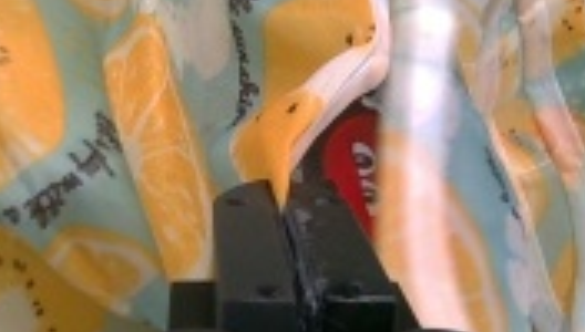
Given 0.07 m, is the spot at pixel [257, 240] nearer the camera than that? No
Of the spot at pixel [483, 14] and the spot at pixel [131, 280], which is a longer way from the camera? spot at pixel [483, 14]
What depth does the camera see the spot at pixel [38, 147] at in m? Digits only. 0.133
What's the depth of the spot at pixel [523, 250] in this frame in m? Digits only. 0.152
Depth reading at the spot at pixel [44, 34] in m? Digits only. 0.147
